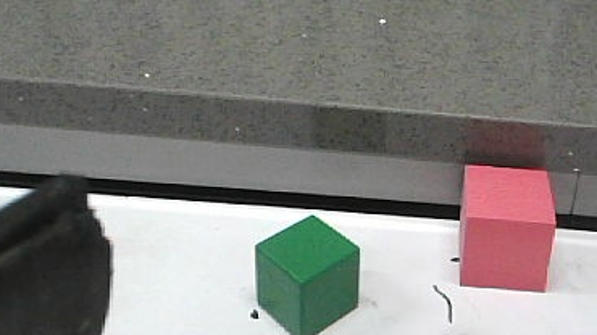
- If a plate must go to the right of both the large pink cube at pixel (507, 219) and the dark green cube at pixel (307, 264) in the image, which one must it go beside, the large pink cube at pixel (507, 219) or the dark green cube at pixel (307, 264)?
= the large pink cube
- After a 90-degree counterclockwise rotation of the image, is the large pink cube at pixel (507, 219) positioned below or above the dark green cube at pixel (307, 264)?
= above
